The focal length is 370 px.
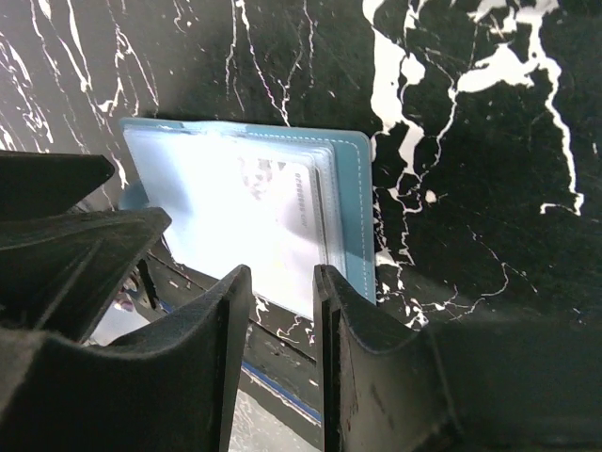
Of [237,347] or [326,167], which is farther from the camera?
[326,167]

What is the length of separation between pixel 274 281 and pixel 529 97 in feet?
0.466

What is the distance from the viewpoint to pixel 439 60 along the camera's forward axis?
10.7 cm

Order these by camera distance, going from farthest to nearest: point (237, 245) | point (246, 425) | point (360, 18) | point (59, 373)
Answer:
point (246, 425) → point (237, 245) → point (360, 18) → point (59, 373)

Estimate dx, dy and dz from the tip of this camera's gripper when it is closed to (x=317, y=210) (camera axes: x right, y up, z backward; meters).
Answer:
(0.015, 0.025, -0.007)

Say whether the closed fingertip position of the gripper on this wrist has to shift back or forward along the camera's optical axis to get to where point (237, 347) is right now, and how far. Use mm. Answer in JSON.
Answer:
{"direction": "back", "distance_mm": 34}

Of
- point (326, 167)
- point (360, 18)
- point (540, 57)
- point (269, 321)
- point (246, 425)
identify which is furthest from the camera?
point (246, 425)

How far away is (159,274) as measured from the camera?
1.107 ft

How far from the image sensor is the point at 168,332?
0.254 feet

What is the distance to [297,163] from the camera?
0.150 meters

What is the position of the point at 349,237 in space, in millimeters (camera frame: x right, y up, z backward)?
(20, -3, -157)

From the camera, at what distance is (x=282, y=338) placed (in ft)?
0.823

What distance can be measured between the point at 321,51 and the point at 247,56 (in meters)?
0.035

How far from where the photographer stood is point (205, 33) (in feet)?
0.504

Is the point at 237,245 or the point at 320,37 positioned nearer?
the point at 320,37

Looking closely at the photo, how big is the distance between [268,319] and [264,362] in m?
0.065

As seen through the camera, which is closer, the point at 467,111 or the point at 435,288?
the point at 467,111

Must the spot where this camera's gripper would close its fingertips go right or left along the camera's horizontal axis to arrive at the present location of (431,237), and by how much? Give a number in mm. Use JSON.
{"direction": "right", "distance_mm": 57}

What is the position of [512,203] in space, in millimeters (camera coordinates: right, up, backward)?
(66, 8, -116)

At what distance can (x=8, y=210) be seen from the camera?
0.198 m

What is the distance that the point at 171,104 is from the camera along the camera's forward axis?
192 millimetres

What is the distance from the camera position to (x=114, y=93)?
219 millimetres

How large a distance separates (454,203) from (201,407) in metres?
0.101

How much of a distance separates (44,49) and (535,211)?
296 mm

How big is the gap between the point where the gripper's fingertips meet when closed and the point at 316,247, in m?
0.025

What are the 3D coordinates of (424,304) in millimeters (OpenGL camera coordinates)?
(53, -32, -159)

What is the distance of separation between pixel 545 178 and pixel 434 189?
0.109ft
